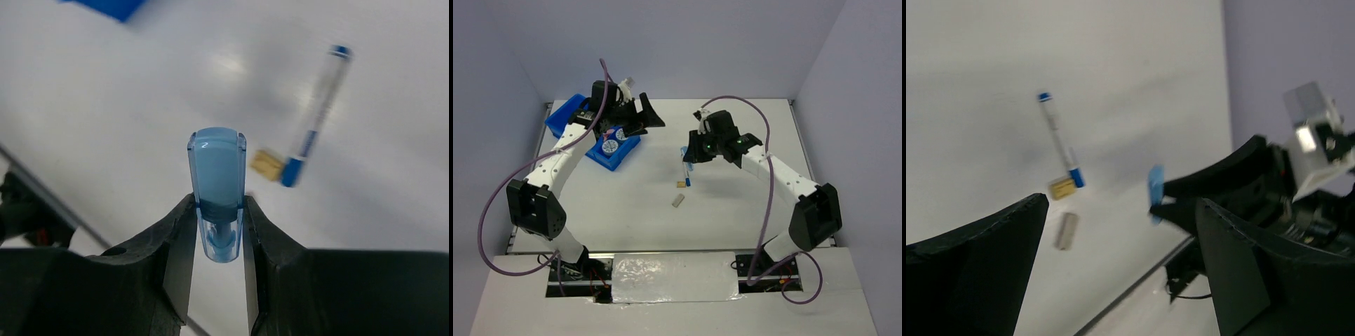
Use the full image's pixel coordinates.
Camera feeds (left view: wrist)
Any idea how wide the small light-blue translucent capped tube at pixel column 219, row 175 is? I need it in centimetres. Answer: 2.4 centimetres
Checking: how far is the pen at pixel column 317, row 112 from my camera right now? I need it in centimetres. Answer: 27.6 centimetres
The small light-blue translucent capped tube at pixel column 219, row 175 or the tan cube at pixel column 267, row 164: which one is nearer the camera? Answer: the small light-blue translucent capped tube
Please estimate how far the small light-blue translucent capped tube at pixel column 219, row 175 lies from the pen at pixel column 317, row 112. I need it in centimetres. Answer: 18.5 centimetres
